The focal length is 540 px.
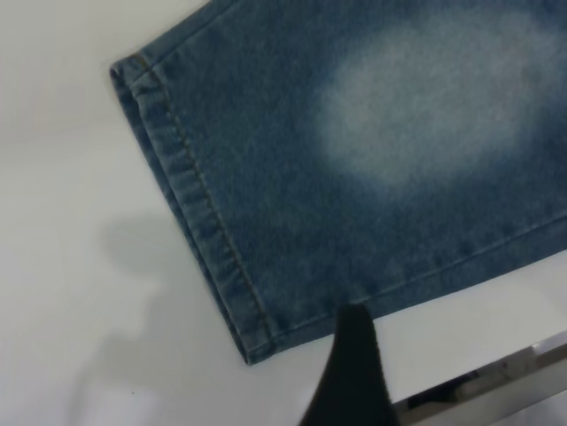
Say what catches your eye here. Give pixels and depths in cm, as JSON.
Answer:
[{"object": "shiny metal rail", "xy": [496, 390], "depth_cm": 29.2}]

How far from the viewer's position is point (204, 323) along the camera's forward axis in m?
0.258

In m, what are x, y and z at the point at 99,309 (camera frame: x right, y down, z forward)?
(-0.087, 0.041, 0.251)

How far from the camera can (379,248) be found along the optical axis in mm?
272

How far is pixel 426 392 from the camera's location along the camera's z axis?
0.938 ft

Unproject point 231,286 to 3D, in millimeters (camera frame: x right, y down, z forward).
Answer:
(-27, 32, 258)

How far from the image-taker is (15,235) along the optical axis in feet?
0.809

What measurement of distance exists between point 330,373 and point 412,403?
21.3 centimetres

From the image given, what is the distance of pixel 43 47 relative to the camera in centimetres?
24.6

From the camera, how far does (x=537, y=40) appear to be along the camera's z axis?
0.908ft

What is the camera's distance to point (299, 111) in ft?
0.853

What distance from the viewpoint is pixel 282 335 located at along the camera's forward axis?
0.866 feet

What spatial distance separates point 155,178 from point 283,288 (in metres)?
0.080

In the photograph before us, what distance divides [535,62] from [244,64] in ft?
0.485

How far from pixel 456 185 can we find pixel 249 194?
10.7 cm
